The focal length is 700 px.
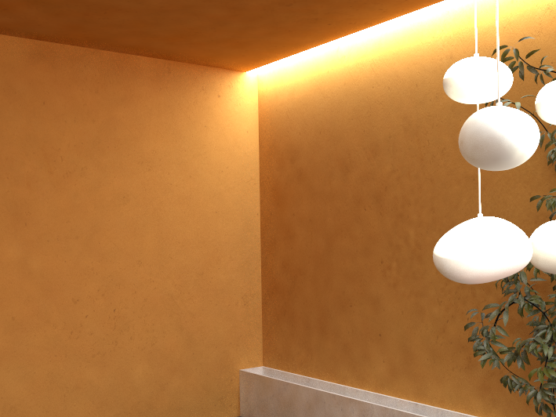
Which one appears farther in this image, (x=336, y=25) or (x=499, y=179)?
(x=336, y=25)

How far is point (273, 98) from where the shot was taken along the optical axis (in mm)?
6042

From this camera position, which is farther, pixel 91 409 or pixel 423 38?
pixel 91 409

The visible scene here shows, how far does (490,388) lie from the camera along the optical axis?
13.8 feet

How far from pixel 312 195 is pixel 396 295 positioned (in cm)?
117

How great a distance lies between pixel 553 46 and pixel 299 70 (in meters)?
2.29

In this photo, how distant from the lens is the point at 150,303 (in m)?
5.50

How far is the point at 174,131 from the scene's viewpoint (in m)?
5.71

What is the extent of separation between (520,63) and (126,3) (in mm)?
2357

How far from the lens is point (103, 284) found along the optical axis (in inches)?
208

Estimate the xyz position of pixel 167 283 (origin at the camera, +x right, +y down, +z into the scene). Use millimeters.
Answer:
(-894, 606, 5600)

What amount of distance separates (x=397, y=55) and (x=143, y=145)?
82.0 inches

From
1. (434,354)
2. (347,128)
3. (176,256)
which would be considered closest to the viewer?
(434,354)

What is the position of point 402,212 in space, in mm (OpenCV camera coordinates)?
(863, 25, 4818)

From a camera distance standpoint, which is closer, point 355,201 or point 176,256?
point 355,201

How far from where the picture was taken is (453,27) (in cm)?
449

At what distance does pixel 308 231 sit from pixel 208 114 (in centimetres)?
132

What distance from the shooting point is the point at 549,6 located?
3.95 metres

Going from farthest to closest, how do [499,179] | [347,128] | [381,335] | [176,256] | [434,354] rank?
[176,256] > [347,128] > [381,335] > [434,354] > [499,179]

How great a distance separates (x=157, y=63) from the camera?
5.64 meters

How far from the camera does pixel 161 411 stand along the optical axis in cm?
551

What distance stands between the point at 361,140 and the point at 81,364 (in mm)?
2669

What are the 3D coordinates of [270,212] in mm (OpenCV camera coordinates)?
(-68, 38, 6061)
